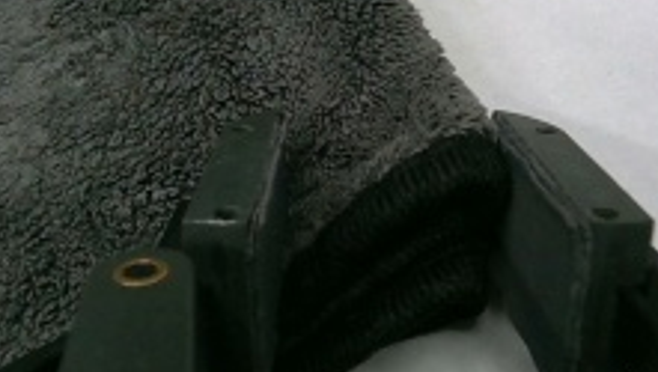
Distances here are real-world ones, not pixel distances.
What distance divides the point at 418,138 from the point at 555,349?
1.25 inches

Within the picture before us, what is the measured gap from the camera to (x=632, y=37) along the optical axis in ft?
0.40

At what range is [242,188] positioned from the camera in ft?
0.26

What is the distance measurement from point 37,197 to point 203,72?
0.119ft

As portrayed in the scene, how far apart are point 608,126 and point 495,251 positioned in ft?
0.14

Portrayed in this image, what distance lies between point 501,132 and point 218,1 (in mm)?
63

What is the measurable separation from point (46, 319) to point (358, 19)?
6.8 centimetres

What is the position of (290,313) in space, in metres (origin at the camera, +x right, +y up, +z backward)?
(-0.005, -0.017, -0.091)

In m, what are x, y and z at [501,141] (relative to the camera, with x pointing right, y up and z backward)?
(0.024, 0.006, -0.089)

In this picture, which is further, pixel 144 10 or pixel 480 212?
pixel 144 10

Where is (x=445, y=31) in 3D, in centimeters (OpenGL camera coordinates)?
(2.4, 3.2, -13.0)

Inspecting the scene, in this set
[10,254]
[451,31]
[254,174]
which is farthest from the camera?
[451,31]

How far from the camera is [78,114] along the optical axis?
0.12 meters

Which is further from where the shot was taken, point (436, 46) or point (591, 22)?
point (591, 22)

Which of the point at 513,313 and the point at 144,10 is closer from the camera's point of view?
the point at 513,313

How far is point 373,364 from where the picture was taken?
4.01 inches

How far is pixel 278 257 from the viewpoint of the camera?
8.4cm

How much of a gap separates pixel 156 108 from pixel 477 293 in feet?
0.21

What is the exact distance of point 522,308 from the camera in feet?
0.28

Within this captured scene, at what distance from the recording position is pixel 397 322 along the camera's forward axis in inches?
3.55

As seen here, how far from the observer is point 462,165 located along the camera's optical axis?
86mm

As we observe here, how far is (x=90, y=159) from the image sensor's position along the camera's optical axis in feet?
0.37

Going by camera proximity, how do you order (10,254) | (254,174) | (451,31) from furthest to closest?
(451,31) → (10,254) → (254,174)
